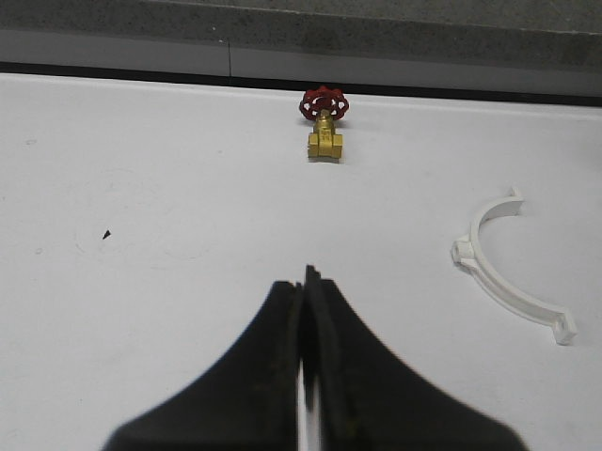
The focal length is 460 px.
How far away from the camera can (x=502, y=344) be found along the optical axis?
0.343m

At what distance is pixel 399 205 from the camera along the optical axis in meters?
0.434

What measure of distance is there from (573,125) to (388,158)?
0.235 m

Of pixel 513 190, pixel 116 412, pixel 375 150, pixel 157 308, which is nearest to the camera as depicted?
pixel 116 412

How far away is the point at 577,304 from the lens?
1.217 ft

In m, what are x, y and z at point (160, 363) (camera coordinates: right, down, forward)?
(-0.096, 0.108, 0.316)

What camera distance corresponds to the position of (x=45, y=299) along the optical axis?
1.124ft

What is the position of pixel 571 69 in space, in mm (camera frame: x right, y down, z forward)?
(304, -153, 525)

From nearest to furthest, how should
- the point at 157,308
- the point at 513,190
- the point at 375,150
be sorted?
the point at 157,308
the point at 513,190
the point at 375,150

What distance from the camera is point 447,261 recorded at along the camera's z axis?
392 millimetres

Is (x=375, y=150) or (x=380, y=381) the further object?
(x=375, y=150)

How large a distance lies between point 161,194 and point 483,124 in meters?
0.360

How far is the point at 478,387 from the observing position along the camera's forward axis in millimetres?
320

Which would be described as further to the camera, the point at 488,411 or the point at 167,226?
the point at 167,226

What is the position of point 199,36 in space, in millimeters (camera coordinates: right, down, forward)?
(-109, -181, 497)

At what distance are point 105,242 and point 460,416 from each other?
36.5 centimetres

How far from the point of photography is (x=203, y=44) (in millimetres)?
507

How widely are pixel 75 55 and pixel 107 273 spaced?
11.51 inches

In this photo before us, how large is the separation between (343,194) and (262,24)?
0.662ft

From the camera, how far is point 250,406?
6.6cm

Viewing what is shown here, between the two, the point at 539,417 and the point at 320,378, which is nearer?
the point at 320,378

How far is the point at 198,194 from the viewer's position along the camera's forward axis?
0.425m

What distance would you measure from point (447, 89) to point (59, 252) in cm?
44.6
